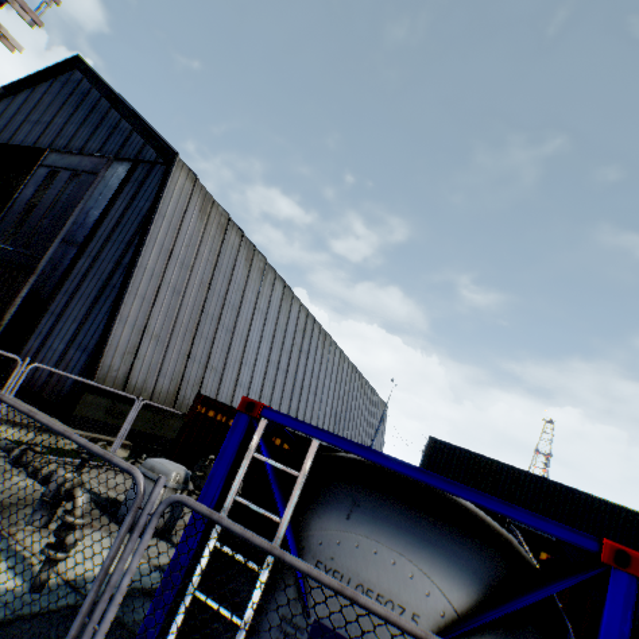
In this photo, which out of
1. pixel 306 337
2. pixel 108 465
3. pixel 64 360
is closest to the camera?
pixel 108 465

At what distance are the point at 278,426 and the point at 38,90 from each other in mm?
29950

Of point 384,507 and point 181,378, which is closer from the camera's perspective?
point 384,507

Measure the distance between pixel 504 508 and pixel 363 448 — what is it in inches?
40.6

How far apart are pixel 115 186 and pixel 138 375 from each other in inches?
336

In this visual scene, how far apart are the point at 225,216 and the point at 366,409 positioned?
3213 centimetres

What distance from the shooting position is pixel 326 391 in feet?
118

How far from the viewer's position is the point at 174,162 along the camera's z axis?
17.6 m

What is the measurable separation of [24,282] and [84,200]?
4238 millimetres

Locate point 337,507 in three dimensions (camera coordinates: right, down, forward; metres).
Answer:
(0.14, 1.43, 3.33)

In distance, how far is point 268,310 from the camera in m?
25.6

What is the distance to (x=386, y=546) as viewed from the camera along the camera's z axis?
3089mm

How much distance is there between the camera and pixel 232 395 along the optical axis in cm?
2243

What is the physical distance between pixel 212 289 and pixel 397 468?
18.3 meters

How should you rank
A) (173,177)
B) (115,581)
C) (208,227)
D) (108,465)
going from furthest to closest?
(208,227) > (173,177) > (108,465) > (115,581)

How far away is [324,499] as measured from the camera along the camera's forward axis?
340 centimetres

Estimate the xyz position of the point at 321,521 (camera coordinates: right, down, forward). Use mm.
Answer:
(13, 1526, 3307)

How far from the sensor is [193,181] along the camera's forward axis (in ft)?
61.8

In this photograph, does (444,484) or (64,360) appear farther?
(64,360)

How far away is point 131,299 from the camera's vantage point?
1582cm

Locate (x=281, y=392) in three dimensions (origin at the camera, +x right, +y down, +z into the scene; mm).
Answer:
(-2487, 4690, 27816)

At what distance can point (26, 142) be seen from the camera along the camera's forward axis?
22835 millimetres

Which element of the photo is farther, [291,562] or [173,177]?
[173,177]
